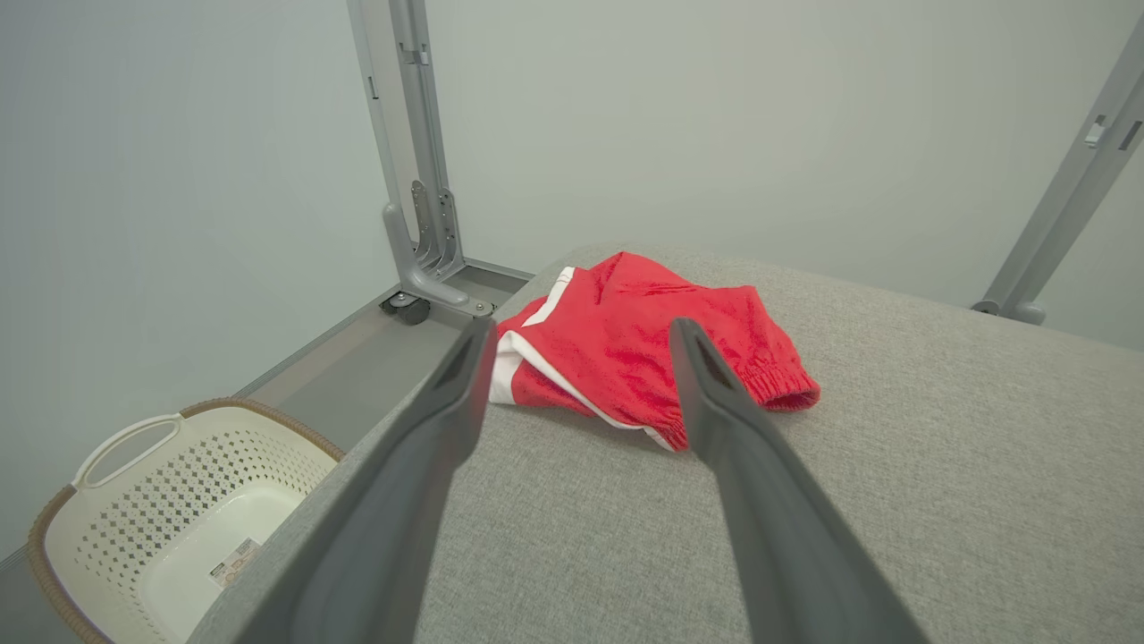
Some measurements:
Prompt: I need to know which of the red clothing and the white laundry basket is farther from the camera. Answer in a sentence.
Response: Between the red clothing and the white laundry basket, the more distant from the lens is the white laundry basket.

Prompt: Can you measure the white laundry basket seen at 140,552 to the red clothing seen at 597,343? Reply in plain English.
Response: Straight-line distance, the white laundry basket seen at 140,552 to the red clothing seen at 597,343: 627 mm.

